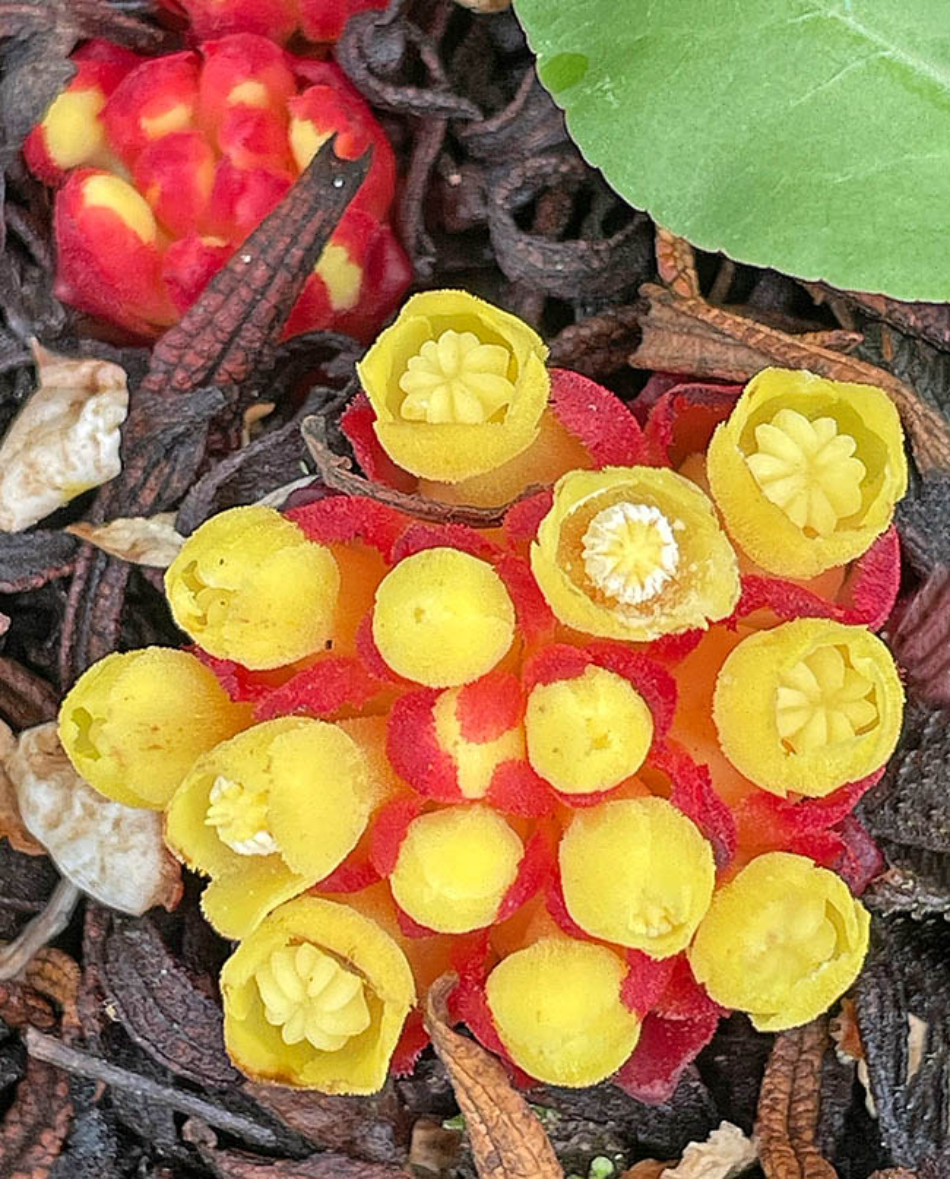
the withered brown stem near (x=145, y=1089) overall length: 0.016 metres
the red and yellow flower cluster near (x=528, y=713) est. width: 0.040 metres
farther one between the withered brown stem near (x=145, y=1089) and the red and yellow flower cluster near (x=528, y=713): the withered brown stem
